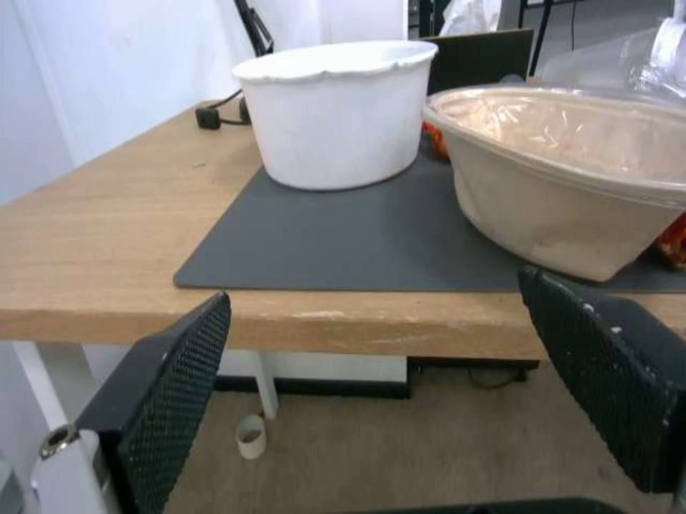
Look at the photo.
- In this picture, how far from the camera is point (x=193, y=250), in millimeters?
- 298 mm.
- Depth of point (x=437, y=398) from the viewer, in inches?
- 44.2 in.
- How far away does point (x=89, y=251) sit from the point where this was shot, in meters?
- 0.319 m.
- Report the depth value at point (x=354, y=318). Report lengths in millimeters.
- 209 mm.
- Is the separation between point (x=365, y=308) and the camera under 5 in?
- No.
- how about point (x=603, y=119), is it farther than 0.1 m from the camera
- Yes.
